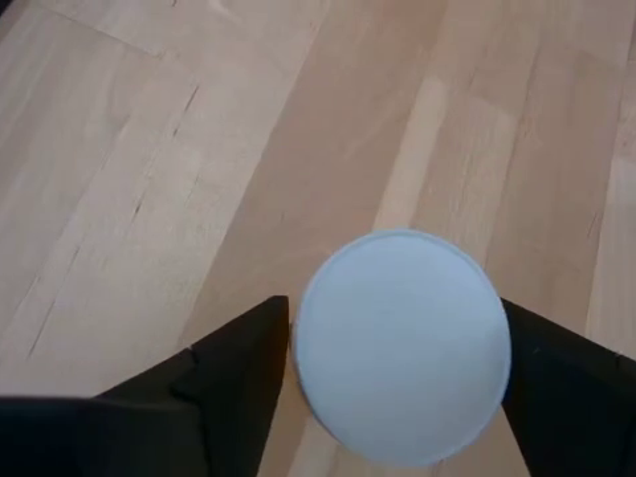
distance from camera to the point at [208, 33]: 6.6 inches
the point at [464, 160] depth: 7.0 inches
closer to viewer the point at [486, 448] vs the point at [357, 408]: The point at [357, 408]
the point at [342, 305] range from camera: 3.5 inches
the point at [349, 392] z distance from camera: 3.4 inches
the point at [521, 346] range from camera: 3.3 inches
d(the point at [208, 33], the point at [349, 392]): 5.7 inches
